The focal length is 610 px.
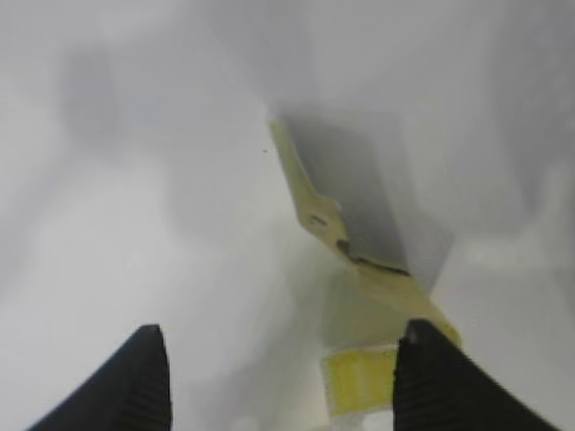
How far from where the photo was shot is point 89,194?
160 mm

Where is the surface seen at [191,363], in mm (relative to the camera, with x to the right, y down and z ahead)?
(-26, 40, 167)

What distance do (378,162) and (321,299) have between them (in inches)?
1.56

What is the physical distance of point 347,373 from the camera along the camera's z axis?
15.5 cm

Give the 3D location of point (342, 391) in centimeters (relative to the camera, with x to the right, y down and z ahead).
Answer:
(1.3, 4.3, 15.0)

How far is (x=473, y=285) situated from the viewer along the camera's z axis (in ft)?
0.535

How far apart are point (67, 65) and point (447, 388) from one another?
4.74 inches

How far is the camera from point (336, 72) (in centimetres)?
15.5

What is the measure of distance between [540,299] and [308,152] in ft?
0.239

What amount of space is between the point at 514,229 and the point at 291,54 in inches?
2.90

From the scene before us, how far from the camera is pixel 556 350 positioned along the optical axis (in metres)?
0.166

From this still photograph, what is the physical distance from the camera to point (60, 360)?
0.549 ft

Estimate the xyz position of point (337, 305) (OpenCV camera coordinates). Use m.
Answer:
(0.013, 0.024, 0.164)

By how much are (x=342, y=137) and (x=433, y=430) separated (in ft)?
0.269

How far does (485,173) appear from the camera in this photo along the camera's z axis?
0.158m

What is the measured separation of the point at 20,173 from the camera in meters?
0.160

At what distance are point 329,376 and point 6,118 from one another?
107 mm

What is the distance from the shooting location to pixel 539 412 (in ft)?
0.553
